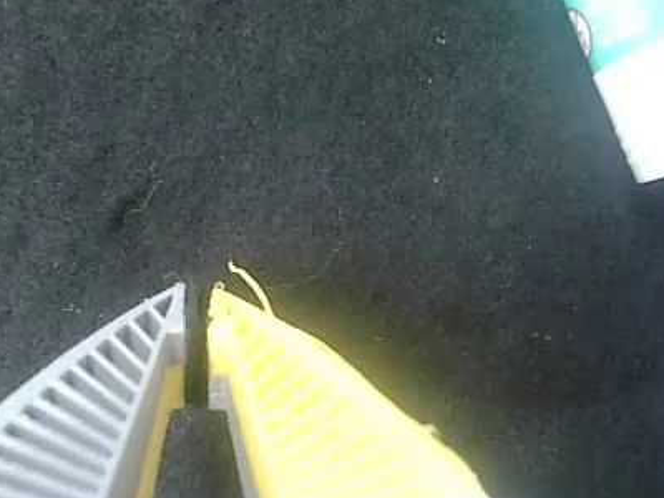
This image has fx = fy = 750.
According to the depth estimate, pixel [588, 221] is 6.1 inches from the camera.
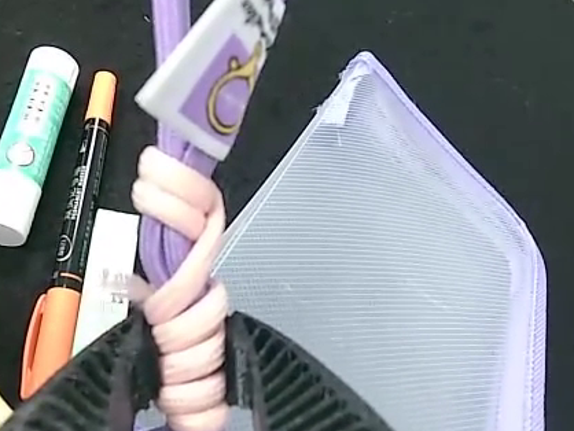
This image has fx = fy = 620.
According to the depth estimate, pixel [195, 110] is 4.3 inches from the camera.
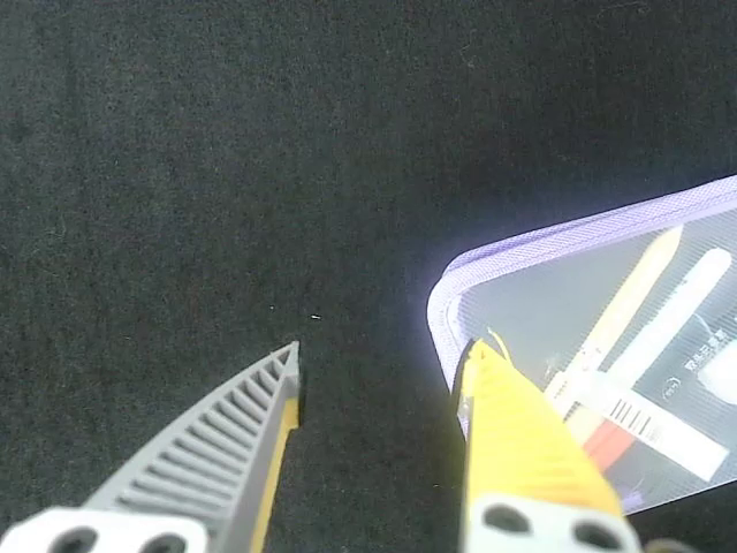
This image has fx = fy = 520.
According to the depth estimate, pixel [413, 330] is 9.5 inches from the camera.
